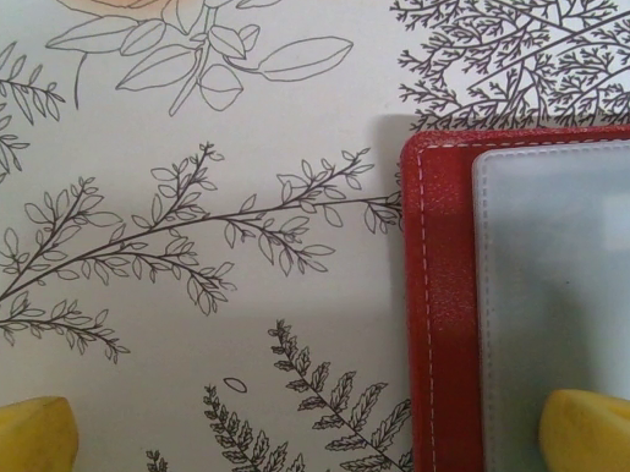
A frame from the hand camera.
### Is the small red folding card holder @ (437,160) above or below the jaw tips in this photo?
above

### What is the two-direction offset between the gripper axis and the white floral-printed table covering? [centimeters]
left: 3.2 centimetres; up: 4.8 centimetres

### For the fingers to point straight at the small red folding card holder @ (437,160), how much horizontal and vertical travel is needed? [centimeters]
right: 2.5 centimetres; up: 4.5 centimetres

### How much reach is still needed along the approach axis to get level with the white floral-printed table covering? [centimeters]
3.1 centimetres

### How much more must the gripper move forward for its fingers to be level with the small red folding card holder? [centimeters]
2.2 centimetres

